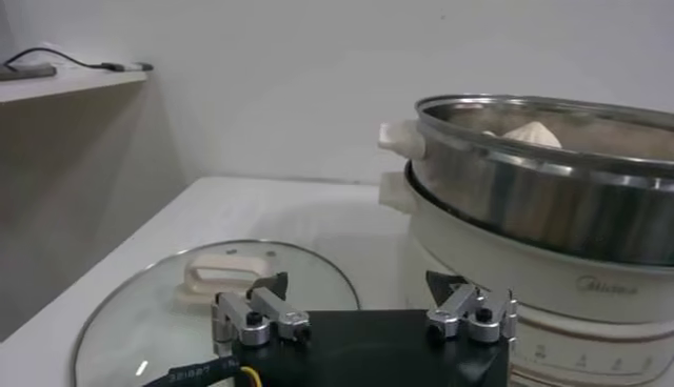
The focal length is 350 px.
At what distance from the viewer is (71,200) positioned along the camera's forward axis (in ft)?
2.587

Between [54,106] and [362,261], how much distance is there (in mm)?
711

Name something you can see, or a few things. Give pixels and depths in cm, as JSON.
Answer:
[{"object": "steamer", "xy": [548, 201], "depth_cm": 23.6}]

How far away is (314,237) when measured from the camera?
0.533 metres

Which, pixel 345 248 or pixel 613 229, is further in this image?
pixel 345 248

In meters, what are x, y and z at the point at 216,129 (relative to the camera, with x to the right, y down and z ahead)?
(-0.254, -0.137, 0.707)

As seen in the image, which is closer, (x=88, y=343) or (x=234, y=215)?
(x=88, y=343)

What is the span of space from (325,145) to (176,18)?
35.9cm

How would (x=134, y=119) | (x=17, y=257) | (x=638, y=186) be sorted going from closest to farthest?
(x=638, y=186)
(x=134, y=119)
(x=17, y=257)

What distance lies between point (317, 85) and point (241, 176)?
0.251 m

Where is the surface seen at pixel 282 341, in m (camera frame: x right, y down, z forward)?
(-0.025, 0.063, 0.152)

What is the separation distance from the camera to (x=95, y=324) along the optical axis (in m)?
0.355

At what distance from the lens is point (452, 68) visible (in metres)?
0.625

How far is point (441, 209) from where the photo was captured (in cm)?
29.8

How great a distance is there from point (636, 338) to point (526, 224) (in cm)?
12.6

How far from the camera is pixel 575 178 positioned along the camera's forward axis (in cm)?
22.3

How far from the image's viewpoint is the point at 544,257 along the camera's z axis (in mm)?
249

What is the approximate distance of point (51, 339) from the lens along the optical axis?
0.340 metres
